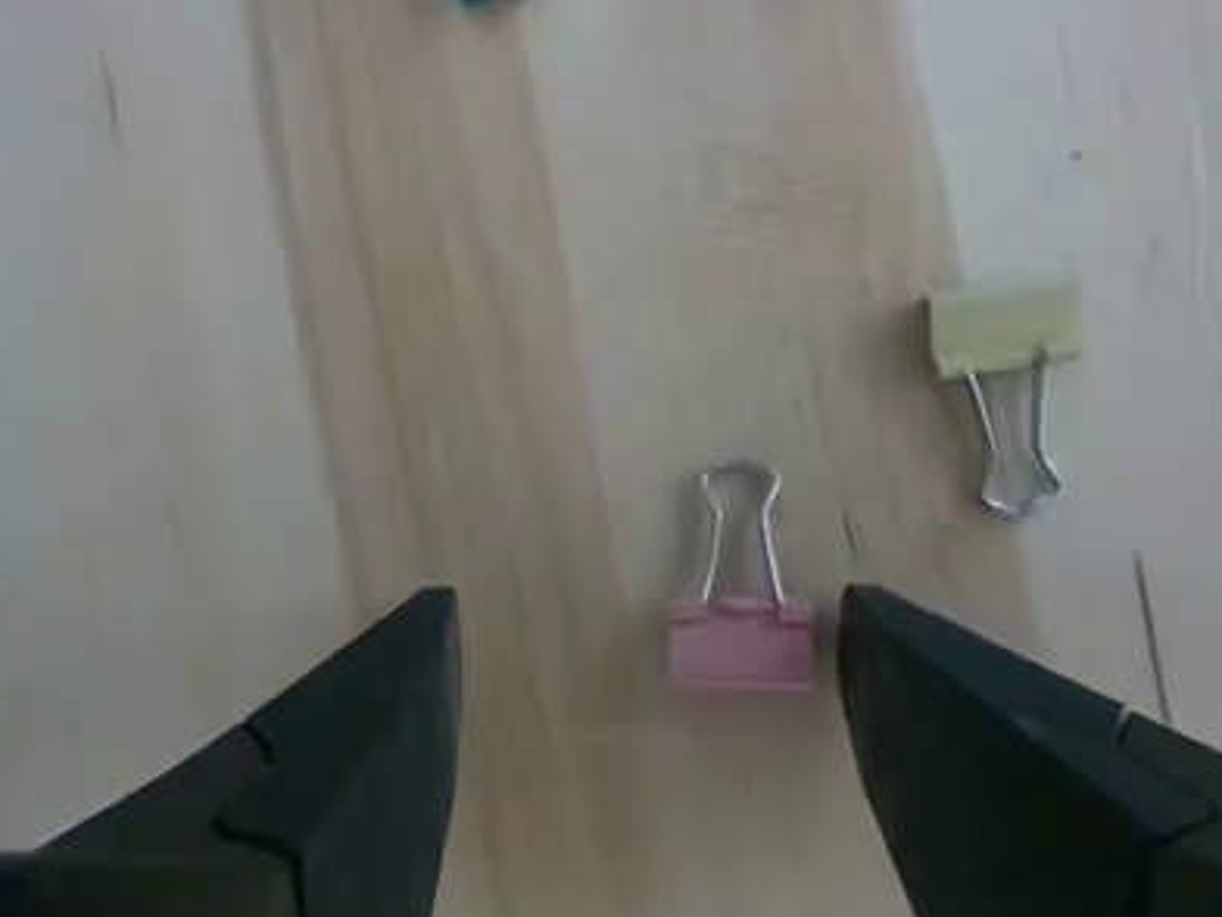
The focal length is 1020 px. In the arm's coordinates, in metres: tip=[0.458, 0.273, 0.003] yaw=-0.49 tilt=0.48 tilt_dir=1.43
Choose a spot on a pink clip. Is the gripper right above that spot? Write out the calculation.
Pink clip: at (740, 637)
Spot straight below the gripper: (675, 635)
Gap right in the image ≈ 0.007 m
Gap up in the image ≈ -0.001 m
Image right, in the arm's axes = (cos(yaw), sin(yaw)) = (cos(-0.49), sin(-0.49)) = (0.882, -0.471)
Image up, in the arm's axes = (-sin(yaw), cos(yaw)) = (0.471, 0.882)
Move = gap right × image right + gap up × image up = 0.007 × (0.882, -0.471) + (-0.001) × (0.471, 0.882) = (0.006, -0.004) m
New position = tip + move = (0.458, 0.273) + (0.006, -0.004) = (0.464, 0.269) m
Length of the move = √(0.006² + (-0.004)²) = 0.007 m
Lined up (within 0.02 m)? 0.007 < 0.02, so yes
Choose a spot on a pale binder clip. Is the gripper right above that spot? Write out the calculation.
Pale binder clip: at (1002, 335)
Spot straight below the gripper: (675, 635)
Gap right in the image ≈ 0.035 m
Gap up in the image ≈ 0.032 m
Image right, in the arm's axes = (cos(yaw), sin(yaw)) = (cos(-0.49), sin(-0.49)) = (0.882, -0.471)
Image up, in the arm's axes = (-sin(yaw), cos(yaw)) = (0.471, 0.882)
Move = gap right × image right + gap up × image up = 0.035 × (0.882, -0.471) + 0.032 × (0.471, 0.882) = (0.046, 0.012) m
New position = tip + move = (0.458, 0.273) + (0.046, 0.012) = (0.504, 0.285) m
Length of the move = √(0.046² + 0.012²) = 0.048 m
Lined up (within 0.02 m)? 0.048 ≥ 0.02, so no
